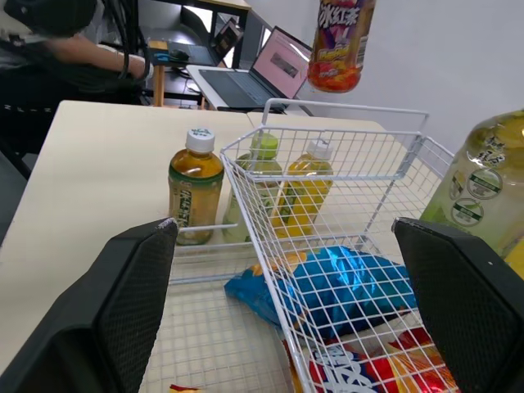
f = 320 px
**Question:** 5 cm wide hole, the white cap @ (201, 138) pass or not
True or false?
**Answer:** True

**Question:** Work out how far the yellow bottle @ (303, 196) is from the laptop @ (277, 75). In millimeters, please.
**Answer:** Approx. 894 mm

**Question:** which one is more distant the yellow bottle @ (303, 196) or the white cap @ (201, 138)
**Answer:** The yellow bottle

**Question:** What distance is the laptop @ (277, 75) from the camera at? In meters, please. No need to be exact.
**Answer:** Approx. 1.16 m

